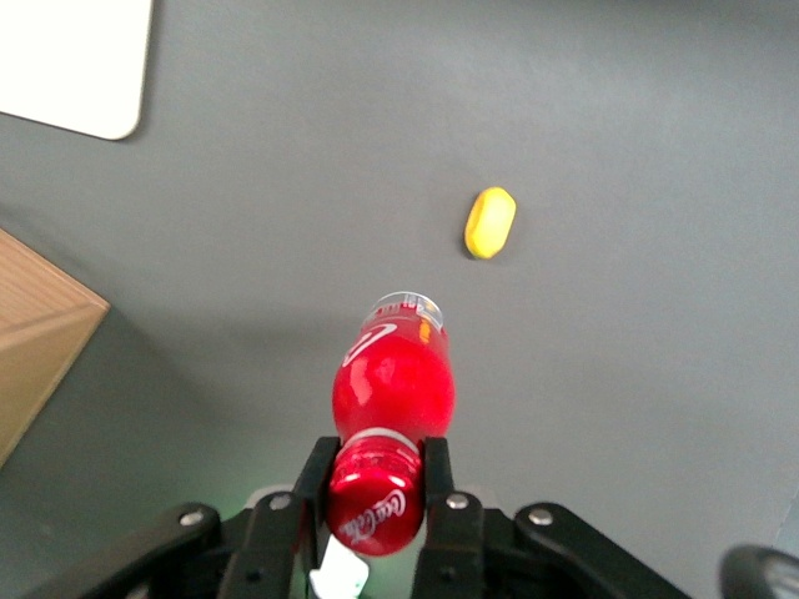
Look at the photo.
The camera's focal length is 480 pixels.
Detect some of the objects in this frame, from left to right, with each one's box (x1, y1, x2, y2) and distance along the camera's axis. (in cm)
- white flat board: [0, 0, 152, 140], 54.4 cm
- wooden box: [0, 230, 109, 465], 50.0 cm
- yellow oblong object: [464, 187, 516, 260], 55.7 cm

